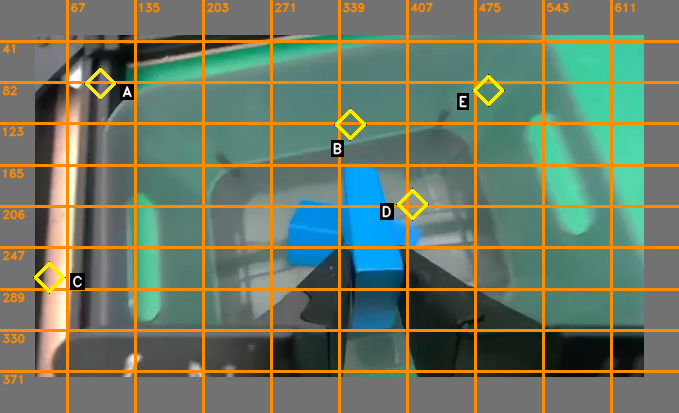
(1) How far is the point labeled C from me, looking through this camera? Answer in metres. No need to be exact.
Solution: 0.19 m
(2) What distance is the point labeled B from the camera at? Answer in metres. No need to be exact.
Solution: 0.20 m
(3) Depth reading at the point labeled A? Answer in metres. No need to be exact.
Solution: 0.21 m
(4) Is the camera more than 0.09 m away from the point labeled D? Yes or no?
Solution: Yes
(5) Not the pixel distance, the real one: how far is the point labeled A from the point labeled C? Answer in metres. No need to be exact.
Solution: 0.13 m
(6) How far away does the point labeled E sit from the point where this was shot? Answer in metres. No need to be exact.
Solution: 0.17 m
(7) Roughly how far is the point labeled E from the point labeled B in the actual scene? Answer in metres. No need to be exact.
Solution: 0.08 m
